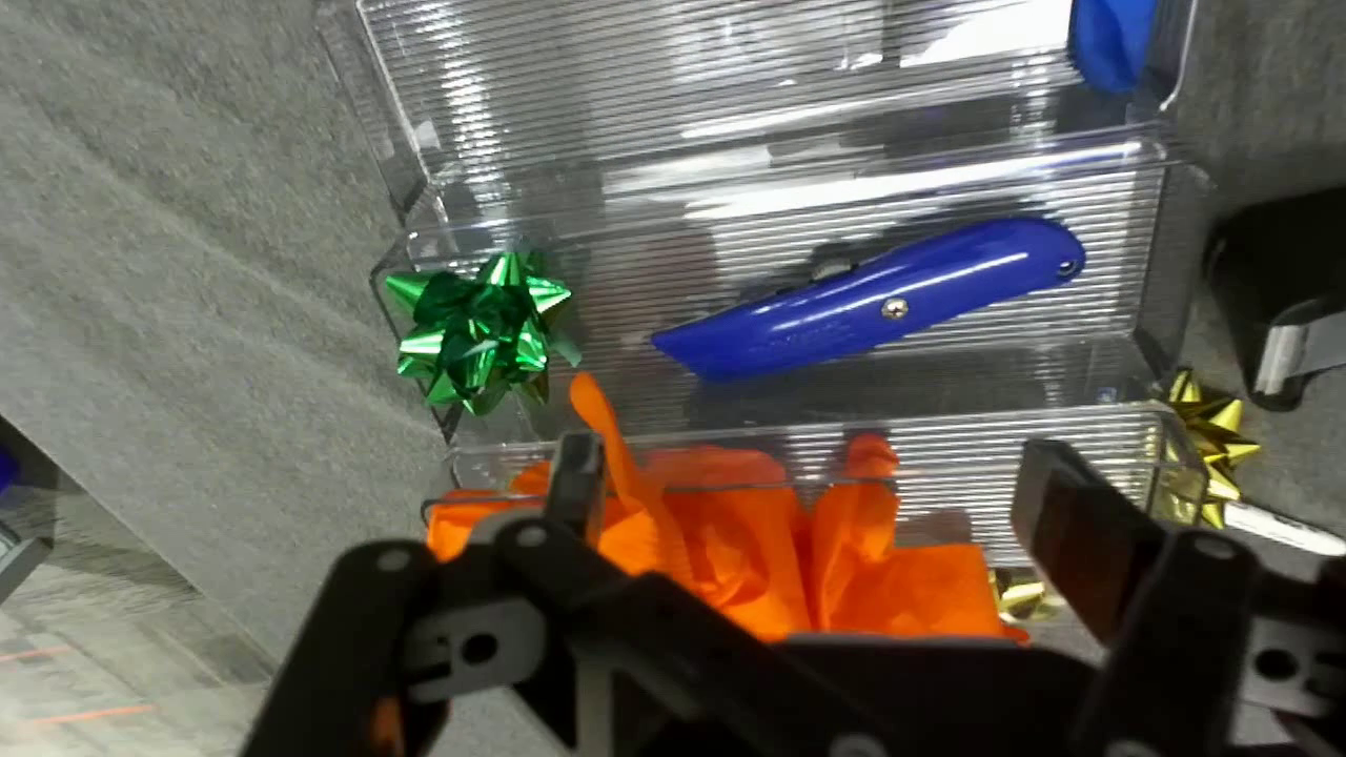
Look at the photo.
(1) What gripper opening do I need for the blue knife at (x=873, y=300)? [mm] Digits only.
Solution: 27
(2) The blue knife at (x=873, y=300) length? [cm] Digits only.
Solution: 13.0
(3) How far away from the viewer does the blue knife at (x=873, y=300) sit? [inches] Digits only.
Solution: 9.8
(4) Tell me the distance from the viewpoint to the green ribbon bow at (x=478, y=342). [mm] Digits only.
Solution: 268
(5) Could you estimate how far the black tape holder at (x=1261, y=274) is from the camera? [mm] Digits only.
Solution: 245
